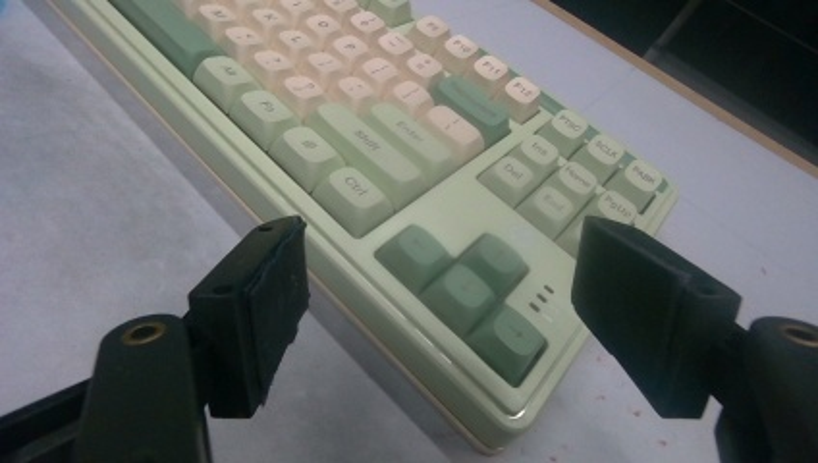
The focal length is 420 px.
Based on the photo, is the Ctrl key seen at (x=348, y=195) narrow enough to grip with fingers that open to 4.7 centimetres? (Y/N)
Y
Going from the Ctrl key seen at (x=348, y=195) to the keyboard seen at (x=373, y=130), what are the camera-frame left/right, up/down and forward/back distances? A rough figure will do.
right 1 centimetre, then up 3 centimetres, then forward 3 centimetres
